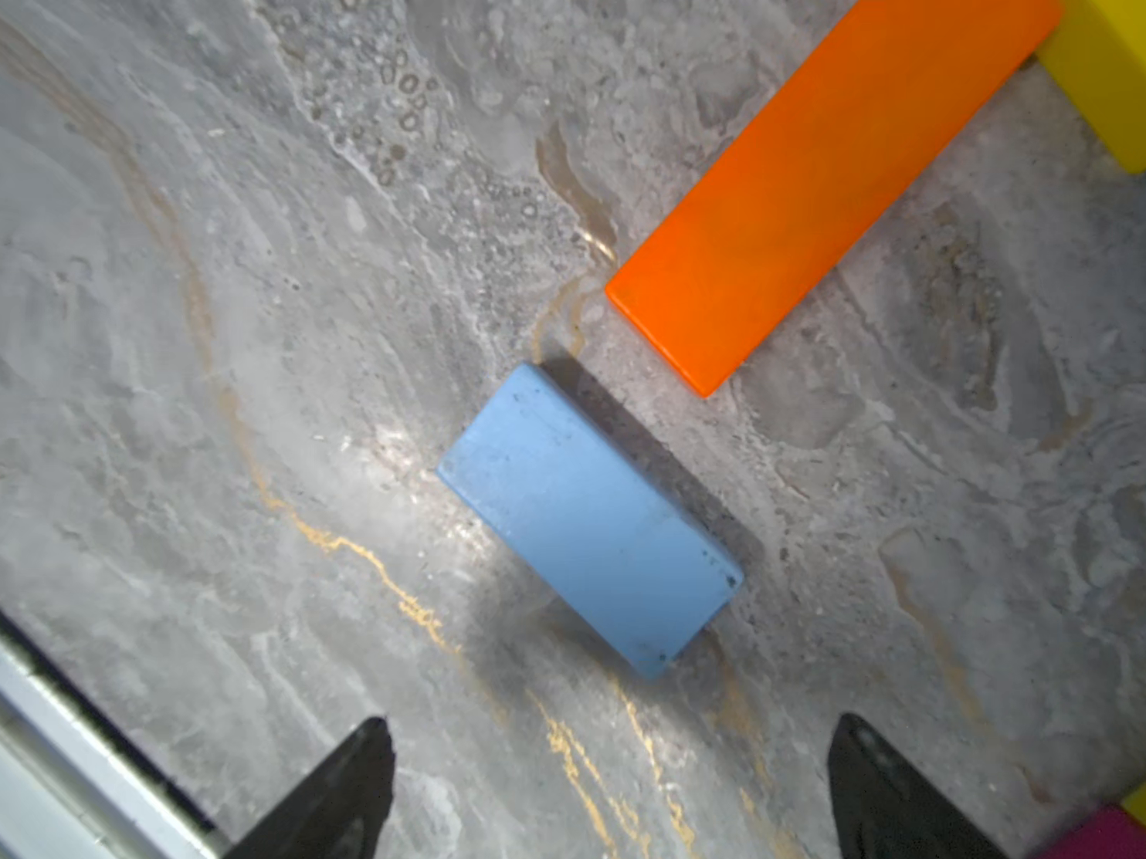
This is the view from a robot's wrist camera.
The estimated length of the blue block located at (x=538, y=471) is 6.0 cm.
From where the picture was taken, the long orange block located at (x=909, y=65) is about 9.4 cm away.
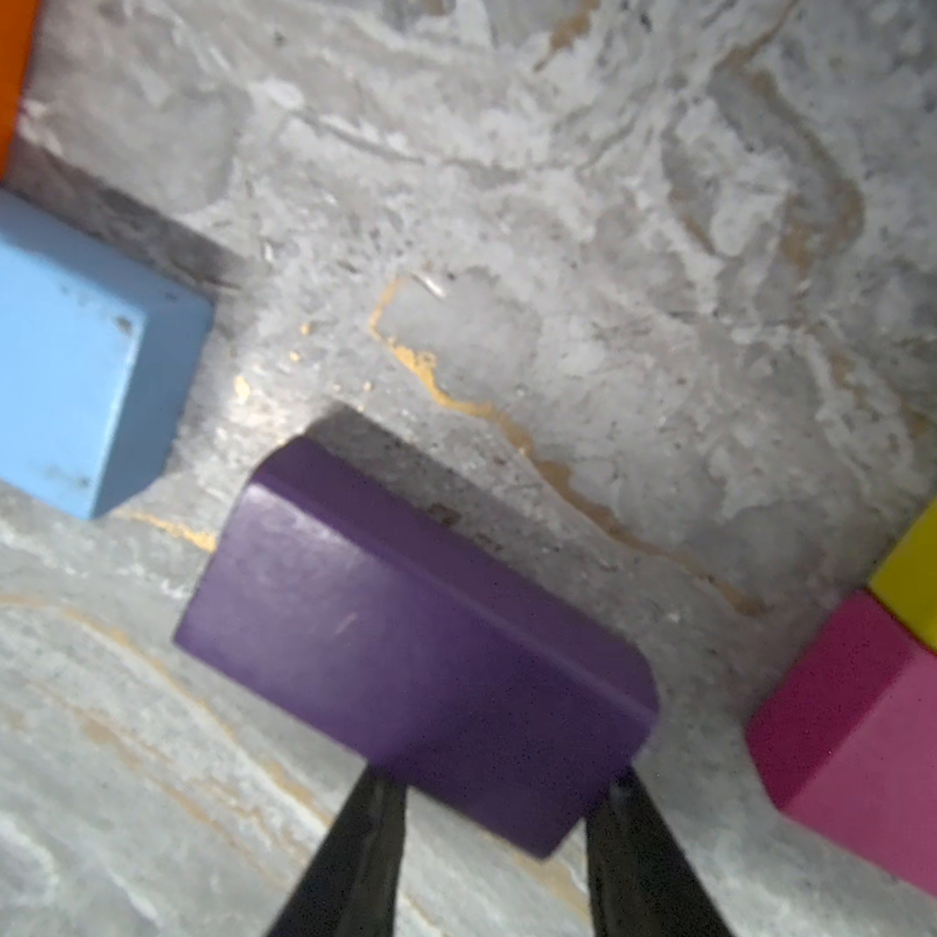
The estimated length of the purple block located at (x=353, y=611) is 6.0 cm.
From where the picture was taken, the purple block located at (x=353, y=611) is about 7.5 cm away.
